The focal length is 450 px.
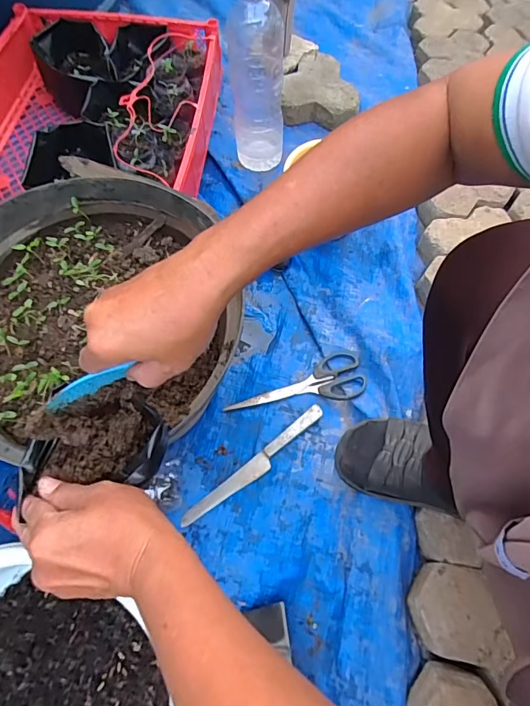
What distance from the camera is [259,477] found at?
2.017 ft

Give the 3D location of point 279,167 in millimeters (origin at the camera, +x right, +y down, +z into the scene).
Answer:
(29, -369, 828)

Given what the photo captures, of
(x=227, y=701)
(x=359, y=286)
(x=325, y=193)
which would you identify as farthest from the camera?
(x=359, y=286)

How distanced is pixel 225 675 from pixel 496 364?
0.628ft

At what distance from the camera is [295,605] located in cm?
58.7

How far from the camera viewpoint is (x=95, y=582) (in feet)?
0.992

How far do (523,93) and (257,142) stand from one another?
0.634 m

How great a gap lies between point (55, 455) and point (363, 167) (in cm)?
33.4

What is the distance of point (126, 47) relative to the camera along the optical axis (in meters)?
0.858

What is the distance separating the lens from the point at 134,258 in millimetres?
549

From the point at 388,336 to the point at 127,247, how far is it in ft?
1.268

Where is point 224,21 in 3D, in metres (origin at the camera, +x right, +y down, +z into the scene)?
(-0.103, -0.828, 0.996)

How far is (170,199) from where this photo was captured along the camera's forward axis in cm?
52.2

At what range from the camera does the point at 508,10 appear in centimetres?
98.4

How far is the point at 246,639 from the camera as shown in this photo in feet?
0.799

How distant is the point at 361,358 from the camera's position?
2.187ft

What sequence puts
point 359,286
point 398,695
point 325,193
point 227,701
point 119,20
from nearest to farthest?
point 227,701 < point 325,193 < point 398,695 < point 359,286 < point 119,20

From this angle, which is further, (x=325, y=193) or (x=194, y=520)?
(x=194, y=520)

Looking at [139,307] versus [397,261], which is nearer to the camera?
[139,307]

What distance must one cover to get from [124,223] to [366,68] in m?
0.739

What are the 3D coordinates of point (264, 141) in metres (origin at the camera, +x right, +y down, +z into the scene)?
(-0.001, -0.395, 0.774)

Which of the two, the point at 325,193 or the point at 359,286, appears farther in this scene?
the point at 359,286

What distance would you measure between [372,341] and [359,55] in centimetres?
73.9
